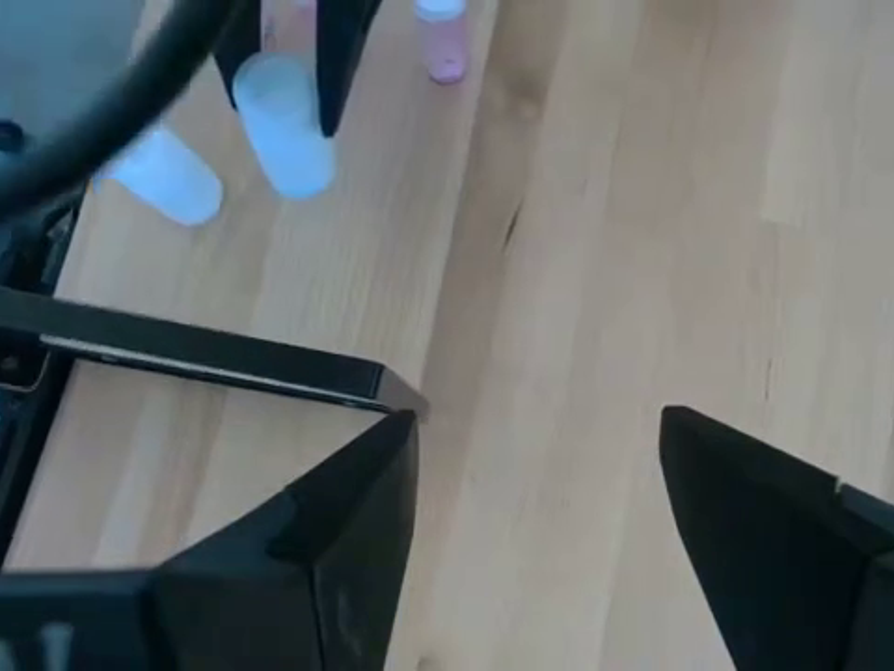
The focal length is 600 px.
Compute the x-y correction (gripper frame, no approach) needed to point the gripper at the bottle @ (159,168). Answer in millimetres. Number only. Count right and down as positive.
(-158, -30)
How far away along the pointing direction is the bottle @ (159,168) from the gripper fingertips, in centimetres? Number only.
18.1
